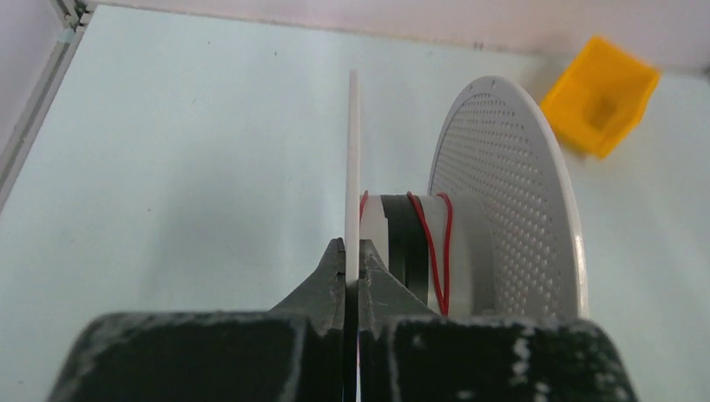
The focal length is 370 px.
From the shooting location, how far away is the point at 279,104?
52.0 centimetres

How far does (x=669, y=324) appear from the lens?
0.452 meters

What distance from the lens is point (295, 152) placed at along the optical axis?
48.5 cm

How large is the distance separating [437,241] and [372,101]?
0.423 m

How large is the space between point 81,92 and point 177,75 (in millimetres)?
117

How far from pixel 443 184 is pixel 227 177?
1.025 feet

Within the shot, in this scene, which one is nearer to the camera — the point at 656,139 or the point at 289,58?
the point at 289,58

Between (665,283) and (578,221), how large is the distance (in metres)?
0.515

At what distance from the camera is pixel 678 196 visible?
0.558 m

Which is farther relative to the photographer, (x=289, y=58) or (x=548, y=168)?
(x=289, y=58)

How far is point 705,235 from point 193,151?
0.718m

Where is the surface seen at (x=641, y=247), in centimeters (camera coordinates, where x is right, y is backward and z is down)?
(39.2, -50.2, 6.4)

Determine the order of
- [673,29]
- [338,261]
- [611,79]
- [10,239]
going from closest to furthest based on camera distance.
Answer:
[338,261]
[10,239]
[611,79]
[673,29]

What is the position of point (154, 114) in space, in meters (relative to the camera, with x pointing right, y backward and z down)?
(-0.258, -0.480, -0.112)

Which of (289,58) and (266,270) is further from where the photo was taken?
(289,58)

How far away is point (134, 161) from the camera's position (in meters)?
0.442

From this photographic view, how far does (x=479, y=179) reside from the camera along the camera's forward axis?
17.3 centimetres

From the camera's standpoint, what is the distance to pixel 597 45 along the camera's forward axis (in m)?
0.584

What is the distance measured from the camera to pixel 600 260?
1.576 feet

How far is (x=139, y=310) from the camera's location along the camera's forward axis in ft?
1.199

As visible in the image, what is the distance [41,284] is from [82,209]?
0.274ft

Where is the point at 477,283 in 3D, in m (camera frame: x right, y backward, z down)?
(0.051, -0.155, 0.034)

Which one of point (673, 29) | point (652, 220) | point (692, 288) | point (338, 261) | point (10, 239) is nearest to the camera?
point (338, 261)
